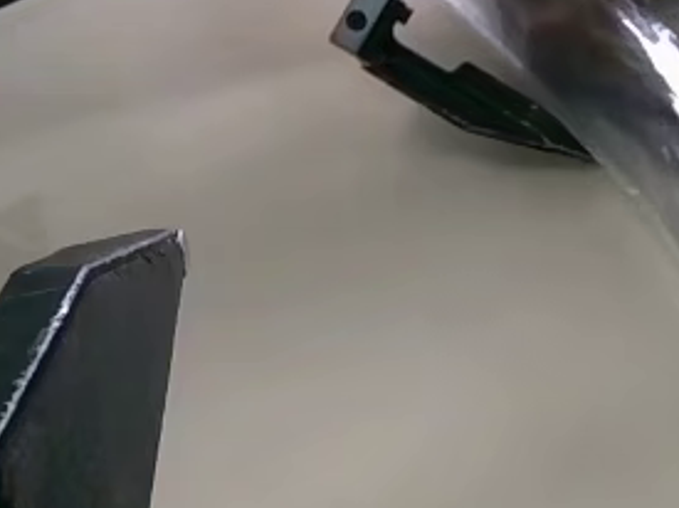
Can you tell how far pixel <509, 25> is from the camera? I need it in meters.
0.30m
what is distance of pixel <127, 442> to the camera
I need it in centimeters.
8cm
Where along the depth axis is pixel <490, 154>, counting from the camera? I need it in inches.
11in
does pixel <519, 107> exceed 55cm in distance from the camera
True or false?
false
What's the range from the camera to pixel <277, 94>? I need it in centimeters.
31cm
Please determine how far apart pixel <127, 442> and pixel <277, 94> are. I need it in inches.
9in
